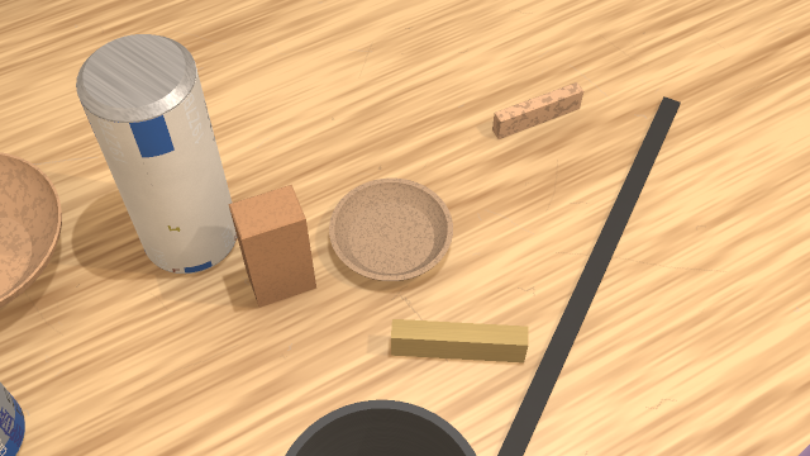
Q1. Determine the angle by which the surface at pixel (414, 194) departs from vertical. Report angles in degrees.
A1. 37

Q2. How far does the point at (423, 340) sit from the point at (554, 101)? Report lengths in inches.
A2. 7.1

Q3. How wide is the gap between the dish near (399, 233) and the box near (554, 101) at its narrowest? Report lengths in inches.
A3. 2.5

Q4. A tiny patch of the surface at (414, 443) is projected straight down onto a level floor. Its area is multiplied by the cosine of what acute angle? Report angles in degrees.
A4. 84

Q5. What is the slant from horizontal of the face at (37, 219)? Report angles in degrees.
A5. 40

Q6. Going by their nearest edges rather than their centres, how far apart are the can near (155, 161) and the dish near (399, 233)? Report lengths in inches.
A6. 2.0

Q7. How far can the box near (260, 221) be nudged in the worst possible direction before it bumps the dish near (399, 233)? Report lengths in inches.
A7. 0.6

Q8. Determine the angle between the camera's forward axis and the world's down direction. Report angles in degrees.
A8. 34

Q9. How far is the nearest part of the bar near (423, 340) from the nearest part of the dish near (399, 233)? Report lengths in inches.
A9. 1.1

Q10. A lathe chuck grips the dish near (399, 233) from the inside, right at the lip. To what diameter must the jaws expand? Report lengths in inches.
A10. 2.5

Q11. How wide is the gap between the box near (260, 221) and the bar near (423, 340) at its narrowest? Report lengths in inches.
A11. 2.0

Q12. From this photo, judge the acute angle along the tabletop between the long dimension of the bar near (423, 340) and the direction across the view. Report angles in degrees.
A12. 4

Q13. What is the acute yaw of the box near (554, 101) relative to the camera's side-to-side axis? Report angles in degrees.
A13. 25

